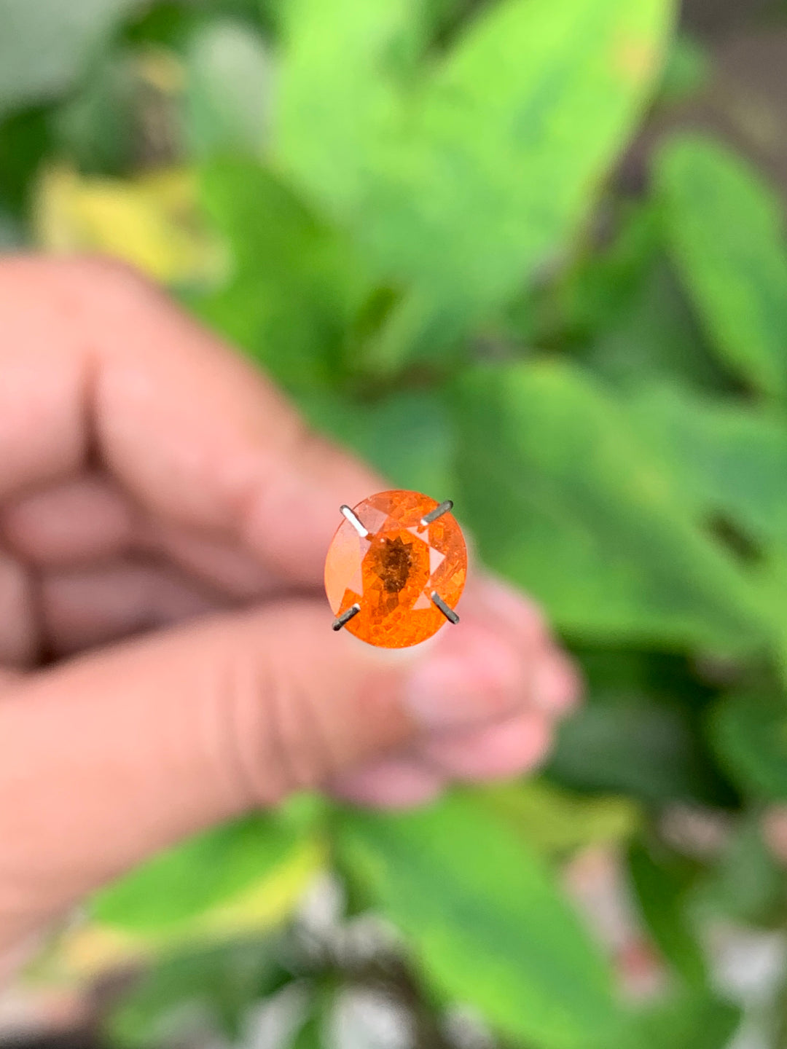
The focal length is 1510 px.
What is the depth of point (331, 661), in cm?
13.1
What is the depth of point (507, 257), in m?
0.139
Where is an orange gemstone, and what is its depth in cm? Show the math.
Position in the image: (395, 569)
Opposite edges: (374, 644), (417, 493)
Size in the image = sqrt((417 - 374)**2 + (644 - 493)**2) = 157 px
Real size ~ 1.0 cm
Distance from the camera = focal length * real size / size in the image = 1510 * 1.0 / 157 = 9.6 cm
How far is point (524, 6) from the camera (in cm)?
13.8
